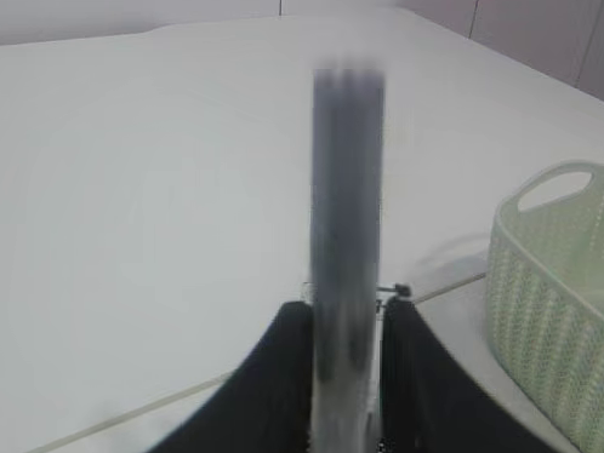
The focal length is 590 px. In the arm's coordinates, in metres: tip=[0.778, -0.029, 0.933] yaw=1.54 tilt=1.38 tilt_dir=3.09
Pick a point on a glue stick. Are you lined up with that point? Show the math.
Glue stick: at (346, 279)
Spot straight below the gripper: (349, 341)
Gap right in the image ≈ -0.003 m
Gap up in the image ≈ 0.000 m
Image right, in the arm's axes = (cos(yaw), sin(yaw)) = (cos(1.54), sin(1.54)) = (0.031, 1.000)
Image up, in the arm's axes = (-sin(yaw), cos(yaw)) = (-1.000, 0.031)
Move = gap right × image right + gap up × image up = -0.003 × (0.031, 1.000) + 0.000 × (-1.000, 0.031) = (0.000, -0.003) m
Goal = tip + move = (0.778, -0.029) + (0.000, -0.003) = (0.778, -0.032) m
Distance to move = √(0.000² + (-0.003)²) = 0.003 m
Lined up (within 0.02 m)? 0.003 < 0.02, so yes
